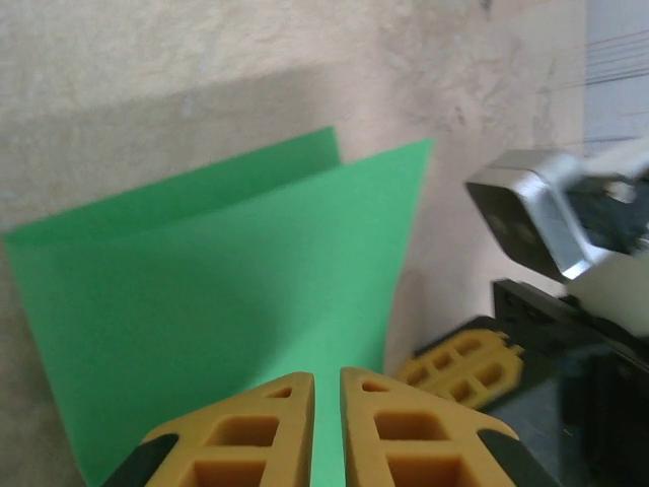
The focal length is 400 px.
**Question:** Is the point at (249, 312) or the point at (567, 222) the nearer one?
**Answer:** point at (249, 312)

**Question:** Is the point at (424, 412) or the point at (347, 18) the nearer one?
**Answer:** point at (424, 412)

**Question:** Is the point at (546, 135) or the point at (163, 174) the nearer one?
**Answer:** point at (163, 174)

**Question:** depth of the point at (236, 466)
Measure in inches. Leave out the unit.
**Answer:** 2.3

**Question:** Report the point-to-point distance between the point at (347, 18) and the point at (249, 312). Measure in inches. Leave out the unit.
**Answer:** 3.9

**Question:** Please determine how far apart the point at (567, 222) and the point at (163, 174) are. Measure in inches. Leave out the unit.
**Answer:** 4.7

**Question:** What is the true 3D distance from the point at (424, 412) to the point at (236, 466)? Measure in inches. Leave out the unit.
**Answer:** 1.3

